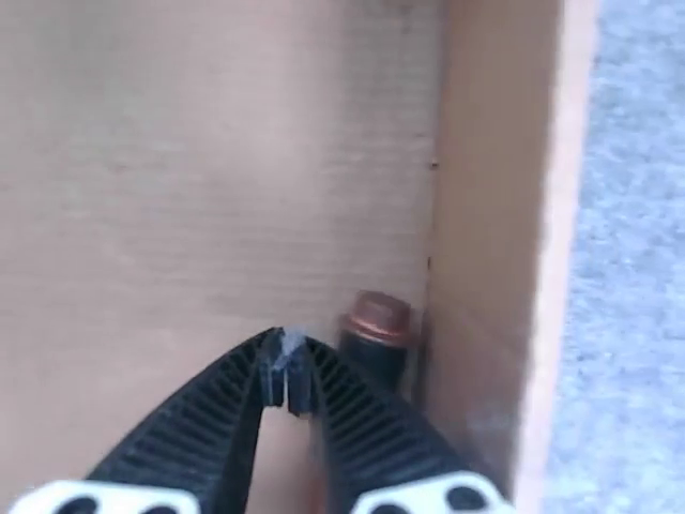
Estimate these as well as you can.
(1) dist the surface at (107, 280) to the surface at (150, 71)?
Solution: I'd say 7.0 cm.
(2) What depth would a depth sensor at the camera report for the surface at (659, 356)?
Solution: Somewhere near 15.2 cm.
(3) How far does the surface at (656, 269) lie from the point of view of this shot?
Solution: I'd say 15.0 cm.
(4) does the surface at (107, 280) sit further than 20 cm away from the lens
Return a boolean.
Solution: false
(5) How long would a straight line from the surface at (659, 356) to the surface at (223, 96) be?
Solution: roughly 16.1 cm
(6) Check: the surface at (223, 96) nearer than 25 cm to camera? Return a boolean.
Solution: true
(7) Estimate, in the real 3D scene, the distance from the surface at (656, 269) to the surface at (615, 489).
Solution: It's about 7.2 cm.
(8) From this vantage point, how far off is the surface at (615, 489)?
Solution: Its depth is about 15.5 cm.
